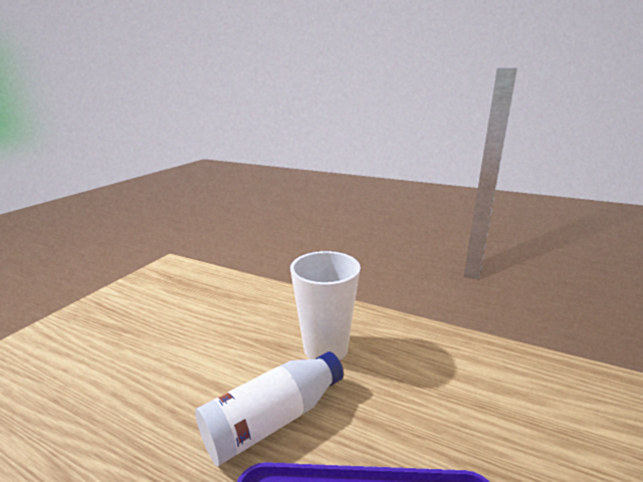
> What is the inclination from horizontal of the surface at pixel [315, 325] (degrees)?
84
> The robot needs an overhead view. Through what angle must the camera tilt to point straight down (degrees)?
66
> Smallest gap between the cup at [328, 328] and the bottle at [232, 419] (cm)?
1.4
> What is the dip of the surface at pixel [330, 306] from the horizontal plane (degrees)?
84
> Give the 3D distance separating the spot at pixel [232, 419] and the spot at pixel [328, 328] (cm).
12.8
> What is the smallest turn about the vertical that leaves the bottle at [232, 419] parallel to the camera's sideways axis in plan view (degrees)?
37
